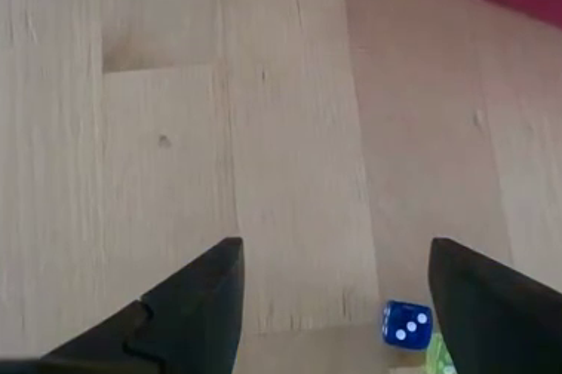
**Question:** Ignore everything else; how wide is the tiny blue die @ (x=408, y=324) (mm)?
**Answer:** approx. 15 mm

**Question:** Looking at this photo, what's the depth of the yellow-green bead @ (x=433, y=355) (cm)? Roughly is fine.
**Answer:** approx. 16 cm

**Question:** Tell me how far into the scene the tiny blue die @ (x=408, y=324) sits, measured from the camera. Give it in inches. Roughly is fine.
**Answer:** approx. 6 in

